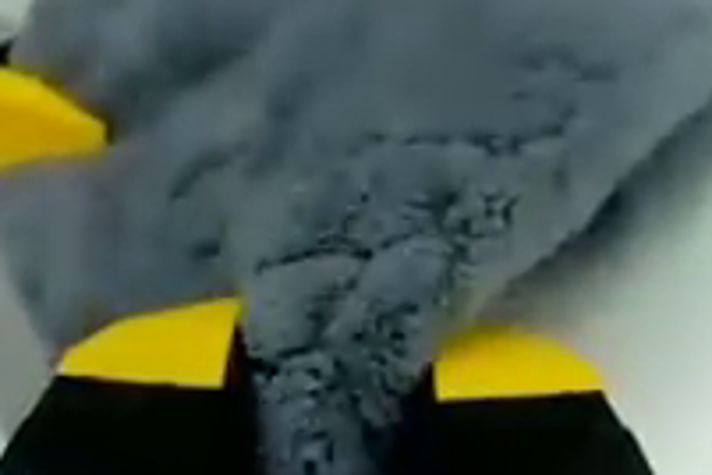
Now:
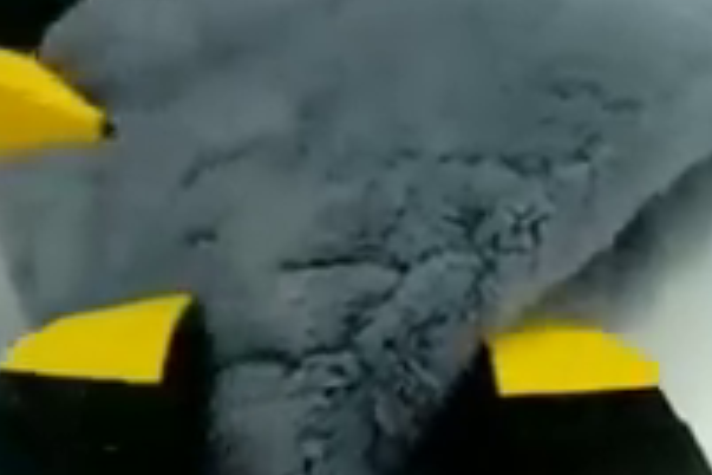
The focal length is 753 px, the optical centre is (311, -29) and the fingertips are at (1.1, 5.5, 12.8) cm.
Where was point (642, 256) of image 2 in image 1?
[622, 229]
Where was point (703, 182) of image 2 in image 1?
[683, 147]
